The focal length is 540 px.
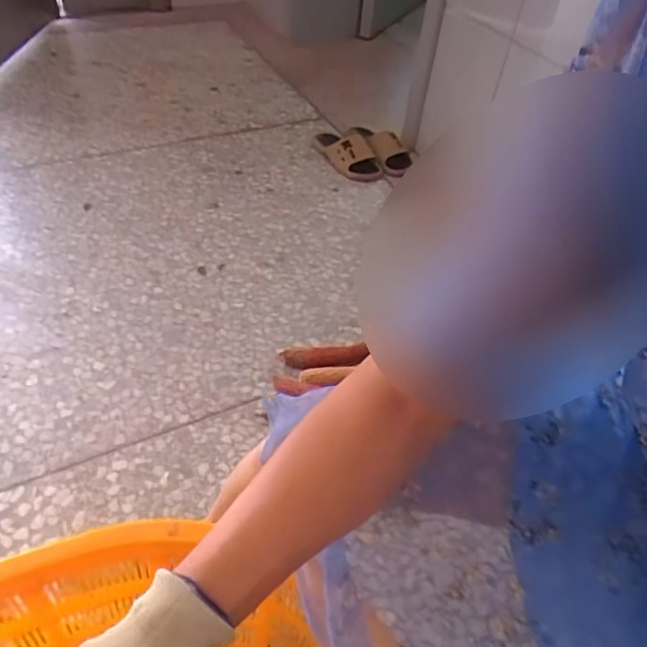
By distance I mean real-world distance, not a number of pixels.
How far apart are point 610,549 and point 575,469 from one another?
0.236 feet

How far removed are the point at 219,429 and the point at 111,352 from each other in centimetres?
28.0

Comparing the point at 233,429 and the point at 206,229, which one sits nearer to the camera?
the point at 233,429

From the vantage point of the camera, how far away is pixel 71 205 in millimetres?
1374

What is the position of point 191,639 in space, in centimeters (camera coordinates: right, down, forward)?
(-6.7, 16.0, 27.6)

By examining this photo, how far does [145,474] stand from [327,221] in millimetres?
785

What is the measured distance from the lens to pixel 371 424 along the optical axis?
34.2 cm

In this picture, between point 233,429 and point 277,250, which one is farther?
point 277,250

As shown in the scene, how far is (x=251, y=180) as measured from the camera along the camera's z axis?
1.533 meters

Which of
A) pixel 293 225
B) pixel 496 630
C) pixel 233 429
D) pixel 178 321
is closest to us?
pixel 496 630

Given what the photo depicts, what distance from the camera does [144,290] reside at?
118.2 cm

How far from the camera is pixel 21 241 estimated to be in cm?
127.8

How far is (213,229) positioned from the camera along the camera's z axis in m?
1.360

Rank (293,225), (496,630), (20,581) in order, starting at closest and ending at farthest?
(20,581) < (496,630) < (293,225)

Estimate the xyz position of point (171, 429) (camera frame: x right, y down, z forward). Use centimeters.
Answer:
(-26.1, 18.3, 93.4)

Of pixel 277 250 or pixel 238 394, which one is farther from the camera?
pixel 277 250

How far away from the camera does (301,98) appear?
2.030 metres

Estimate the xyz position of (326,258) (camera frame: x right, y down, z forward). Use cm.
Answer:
(0.7, -15.4, 129.2)

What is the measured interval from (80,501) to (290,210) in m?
0.874

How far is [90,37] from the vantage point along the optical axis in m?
2.408

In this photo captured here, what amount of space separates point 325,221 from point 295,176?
264mm

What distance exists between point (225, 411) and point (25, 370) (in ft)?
1.271

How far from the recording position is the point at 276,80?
7.045ft
